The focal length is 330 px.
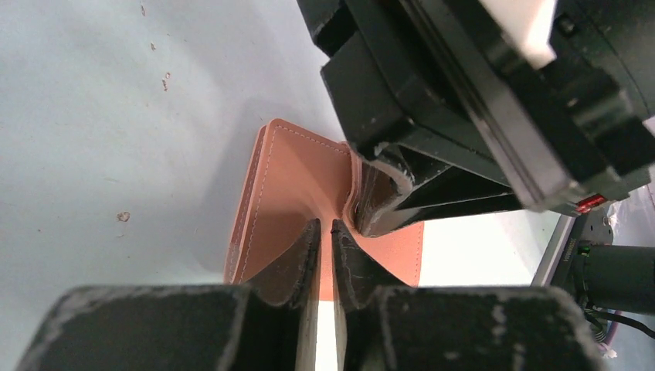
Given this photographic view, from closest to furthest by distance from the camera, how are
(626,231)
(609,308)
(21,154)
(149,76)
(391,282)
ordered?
(391,282)
(21,154)
(149,76)
(609,308)
(626,231)

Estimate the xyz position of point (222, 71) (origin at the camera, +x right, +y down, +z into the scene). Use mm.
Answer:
(-50, -54, 154)

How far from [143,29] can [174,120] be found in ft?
0.13

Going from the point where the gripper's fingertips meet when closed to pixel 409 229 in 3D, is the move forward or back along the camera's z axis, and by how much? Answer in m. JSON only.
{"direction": "forward", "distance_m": 0.033}

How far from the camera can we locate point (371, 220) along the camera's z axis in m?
0.14

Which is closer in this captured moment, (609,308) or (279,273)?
(279,273)

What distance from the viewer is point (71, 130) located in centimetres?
12.0

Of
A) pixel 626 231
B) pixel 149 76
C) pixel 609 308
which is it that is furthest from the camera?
pixel 626 231

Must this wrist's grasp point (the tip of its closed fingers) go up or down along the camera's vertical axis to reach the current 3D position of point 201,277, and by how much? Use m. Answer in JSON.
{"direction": "down", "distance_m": 0.021}

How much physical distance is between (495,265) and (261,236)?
21.4 cm

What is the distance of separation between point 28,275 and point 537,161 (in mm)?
148

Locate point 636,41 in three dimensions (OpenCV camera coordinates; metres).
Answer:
(0.053, -0.025, 0.057)

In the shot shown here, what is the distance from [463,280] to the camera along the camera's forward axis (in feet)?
0.80

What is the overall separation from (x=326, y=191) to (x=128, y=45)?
0.10 metres

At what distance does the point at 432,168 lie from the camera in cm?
8.4

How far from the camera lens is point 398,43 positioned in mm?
53

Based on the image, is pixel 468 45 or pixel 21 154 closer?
pixel 468 45

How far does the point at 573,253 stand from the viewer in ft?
1.09

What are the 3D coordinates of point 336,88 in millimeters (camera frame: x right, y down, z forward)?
(1, -18, 62)

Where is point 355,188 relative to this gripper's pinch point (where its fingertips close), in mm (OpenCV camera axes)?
(14, -17, 12)

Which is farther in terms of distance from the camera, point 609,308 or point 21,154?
point 609,308

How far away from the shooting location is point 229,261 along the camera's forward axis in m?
0.15

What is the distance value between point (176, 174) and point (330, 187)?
6.8 cm

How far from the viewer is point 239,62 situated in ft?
0.52

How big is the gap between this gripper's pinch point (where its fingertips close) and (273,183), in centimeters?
3.0

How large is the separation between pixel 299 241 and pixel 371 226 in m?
0.04

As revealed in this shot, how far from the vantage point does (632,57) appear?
58 mm
